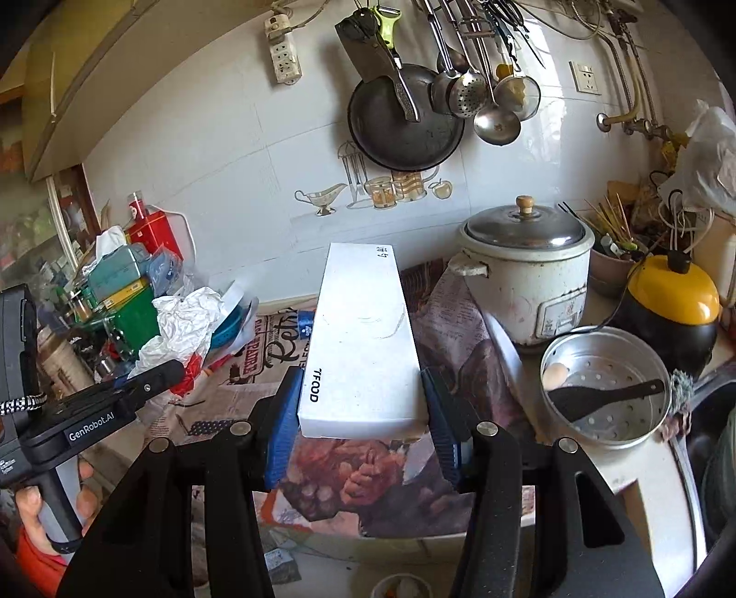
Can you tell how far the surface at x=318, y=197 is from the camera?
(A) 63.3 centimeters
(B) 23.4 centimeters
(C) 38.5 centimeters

A

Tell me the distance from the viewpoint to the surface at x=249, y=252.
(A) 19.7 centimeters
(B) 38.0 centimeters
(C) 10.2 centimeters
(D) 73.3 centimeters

D

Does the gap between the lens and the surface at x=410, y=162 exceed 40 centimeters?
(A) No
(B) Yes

B

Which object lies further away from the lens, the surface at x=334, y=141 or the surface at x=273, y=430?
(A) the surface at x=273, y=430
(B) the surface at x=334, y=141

B

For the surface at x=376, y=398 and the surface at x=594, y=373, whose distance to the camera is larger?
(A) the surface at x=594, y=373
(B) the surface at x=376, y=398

A

